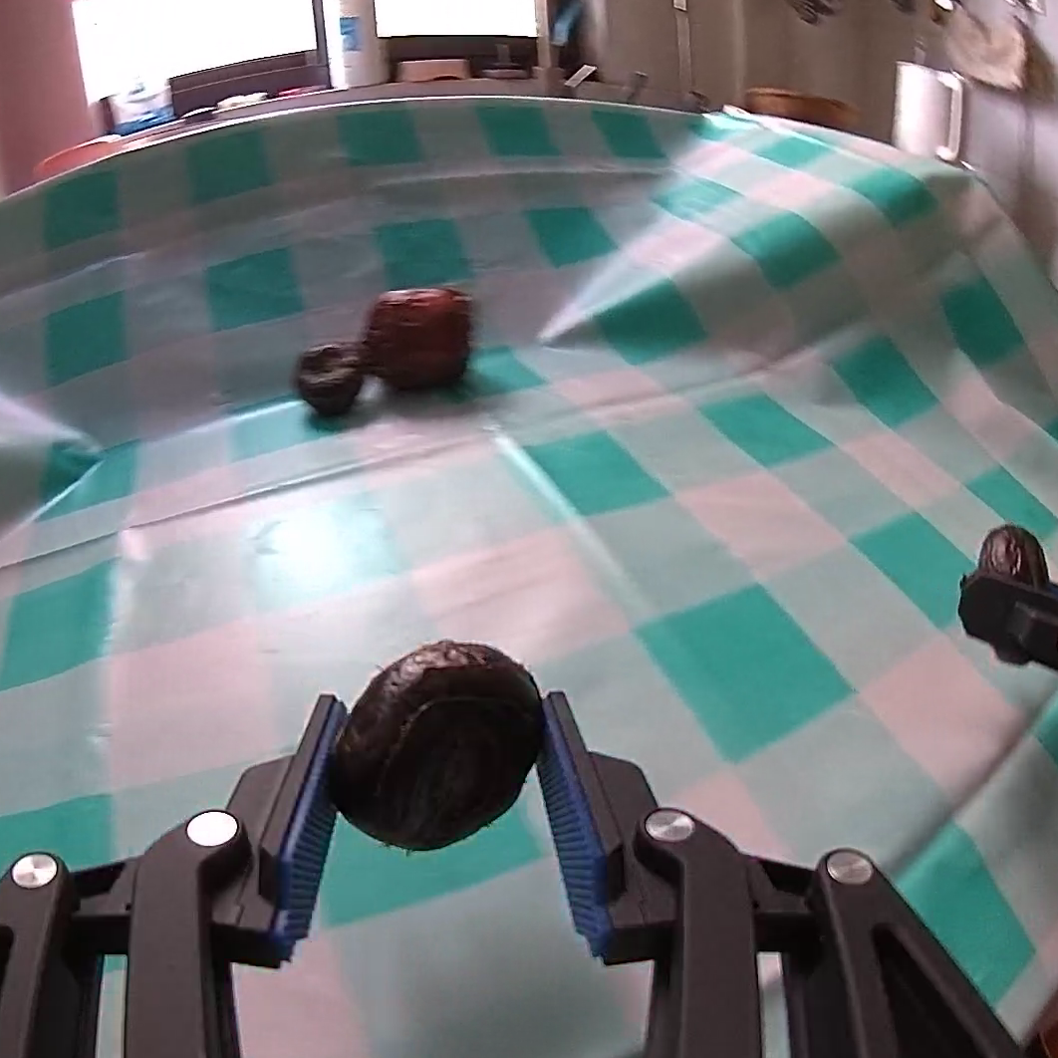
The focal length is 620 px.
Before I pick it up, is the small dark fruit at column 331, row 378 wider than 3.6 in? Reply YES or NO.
NO
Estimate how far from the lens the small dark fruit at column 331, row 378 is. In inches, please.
12.1 in
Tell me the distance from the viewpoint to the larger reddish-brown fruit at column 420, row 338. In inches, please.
12.0 in
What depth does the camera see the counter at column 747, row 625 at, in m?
0.188 m
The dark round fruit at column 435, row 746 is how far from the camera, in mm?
102 mm
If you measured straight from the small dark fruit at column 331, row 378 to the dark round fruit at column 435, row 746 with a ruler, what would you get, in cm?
24.8 cm
